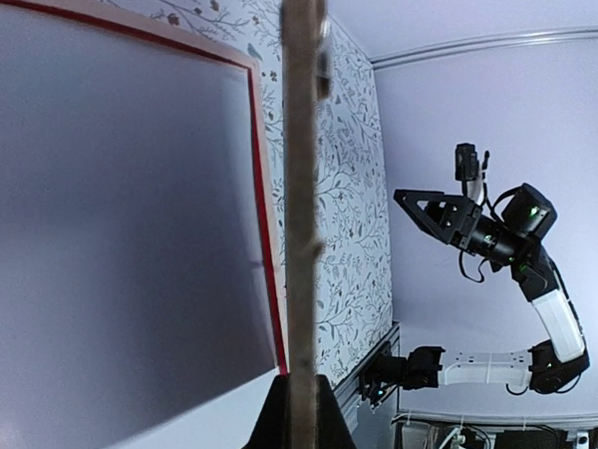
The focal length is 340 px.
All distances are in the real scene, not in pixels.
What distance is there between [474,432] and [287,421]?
0.997 meters

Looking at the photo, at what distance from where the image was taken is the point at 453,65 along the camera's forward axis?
78.9 centimetres

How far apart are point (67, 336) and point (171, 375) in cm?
10.3

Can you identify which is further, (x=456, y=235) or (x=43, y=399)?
(x=456, y=235)

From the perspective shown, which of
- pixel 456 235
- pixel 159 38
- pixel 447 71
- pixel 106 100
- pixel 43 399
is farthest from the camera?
pixel 447 71

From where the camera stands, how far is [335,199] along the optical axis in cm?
56.2

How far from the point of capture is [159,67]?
0.852ft

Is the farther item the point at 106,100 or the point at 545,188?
the point at 545,188

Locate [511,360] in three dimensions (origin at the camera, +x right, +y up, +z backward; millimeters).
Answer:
(413, -267, -537)

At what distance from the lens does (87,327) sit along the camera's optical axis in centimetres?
19.4

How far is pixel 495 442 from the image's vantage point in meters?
0.701

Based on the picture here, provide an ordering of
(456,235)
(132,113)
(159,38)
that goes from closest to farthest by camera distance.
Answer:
(132,113) < (159,38) < (456,235)

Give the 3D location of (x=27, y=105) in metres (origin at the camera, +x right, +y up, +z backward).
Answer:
(-0.176, 0.076, -0.162)

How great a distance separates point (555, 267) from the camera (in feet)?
1.417

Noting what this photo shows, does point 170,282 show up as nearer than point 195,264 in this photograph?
Yes

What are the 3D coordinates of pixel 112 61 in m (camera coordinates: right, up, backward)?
(-0.147, 0.127, -0.217)

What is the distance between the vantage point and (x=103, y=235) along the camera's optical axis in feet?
0.705

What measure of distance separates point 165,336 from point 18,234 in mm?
143

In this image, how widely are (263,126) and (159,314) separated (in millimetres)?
238

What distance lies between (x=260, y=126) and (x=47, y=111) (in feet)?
0.784

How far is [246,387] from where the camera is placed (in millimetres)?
332

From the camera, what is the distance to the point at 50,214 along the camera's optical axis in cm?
18.0

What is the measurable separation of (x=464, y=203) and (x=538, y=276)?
0.548 ft
